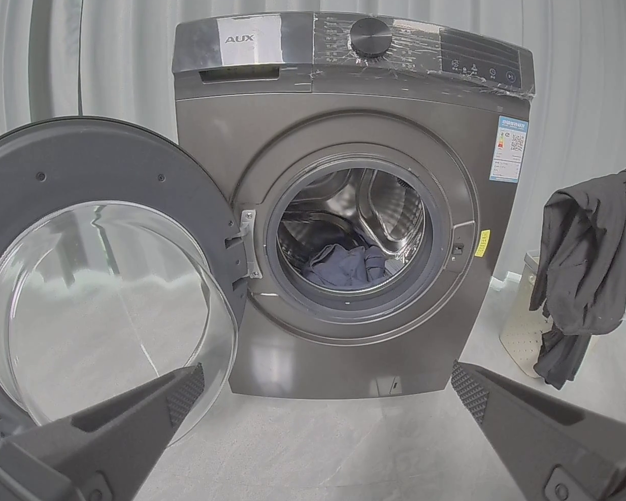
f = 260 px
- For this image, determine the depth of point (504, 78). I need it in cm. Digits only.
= 30.5
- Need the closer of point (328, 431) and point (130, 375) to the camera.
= point (328, 431)
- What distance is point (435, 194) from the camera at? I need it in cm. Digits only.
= 41.5
